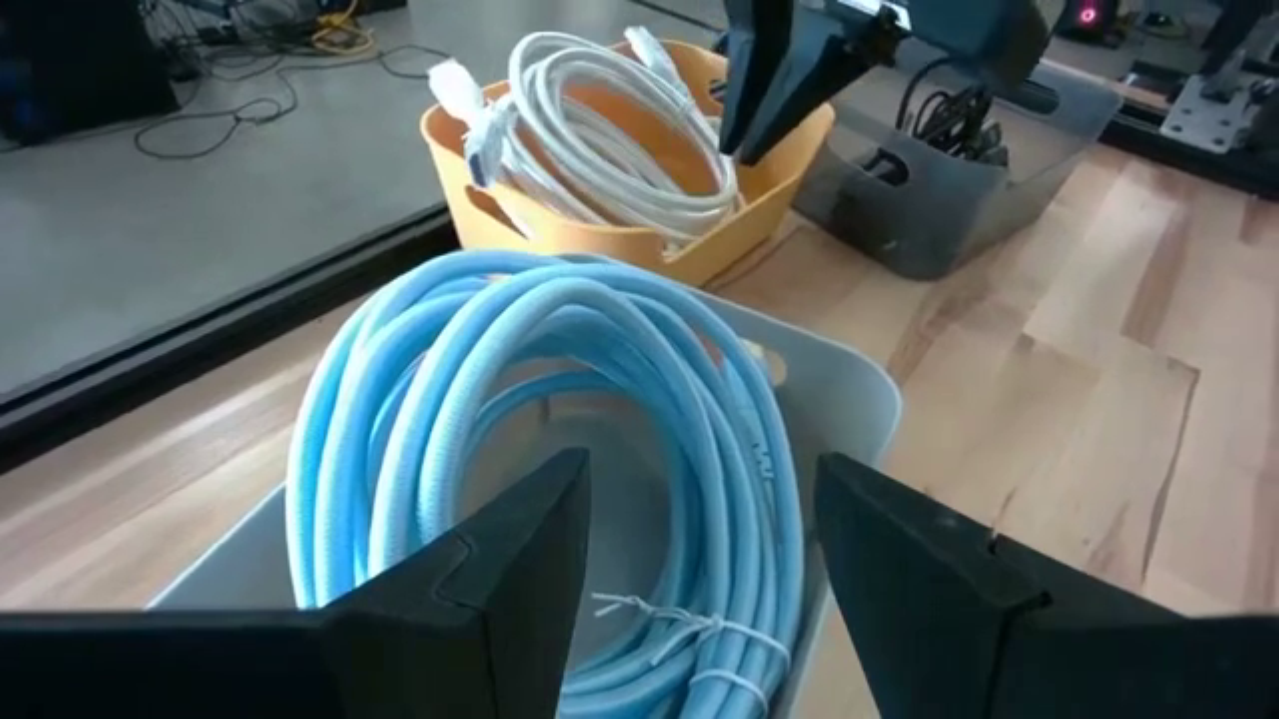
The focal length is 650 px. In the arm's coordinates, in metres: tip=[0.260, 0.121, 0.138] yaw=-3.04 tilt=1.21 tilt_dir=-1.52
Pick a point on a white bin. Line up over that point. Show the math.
White bin: at (836, 392)
Spot straight below the gripper: (643, 697)
Error right in the image: about 0.064 m
Error up in the image: about 0.092 m
Image right, in the arm's axes = (cos(yaw), sin(yaw)) = (cos(-3.04), sin(-3.04)) = (-0.995, -0.101)
Image up, in the arm's axes = (-sin(yaw), cos(yaw)) = (0.101, -0.995)
Move = error right * image right + error up * image up = 0.064 * (-0.995, -0.101) + 0.092 * (0.101, -0.995) = (-0.054, -0.098) m
Target = tip + move = (0.260, 0.121) + (-0.054, -0.098) = (0.206, 0.023) m
Distance to move = sqrt((-0.054)^2 + (-0.098)^2) = 0.112 m
Lined up before the move (within 0.02 m)? 0.112 >= 0.02, so no
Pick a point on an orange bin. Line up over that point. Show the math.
Orange bin: at (632, 246)
Spot straight below the gripper: (643, 697)
Error right in the image: about -0.008 m
Error up in the image: about 0.174 m
Image right, in the arm's axes = (cos(yaw), sin(yaw)) = (cos(-3.04), sin(-3.04)) = (-0.995, -0.101)
Image up, in the arm's axes = (-sin(yaw), cos(yaw)) = (0.101, -0.995)
Move = error right * image right + error up * image up = -0.008 * (-0.995, -0.101) + 0.174 * (0.101, -0.995) = (0.026, -0.172) m
Target = tip + move = (0.260, 0.121) + (0.026, -0.172) = (0.286, -0.051) m
Distance to move = sqrt(0.026^2 + (-0.172)^2) = 0.174 m
Lined up before the move (within 0.02 m)? 0.174 >= 0.02, so no
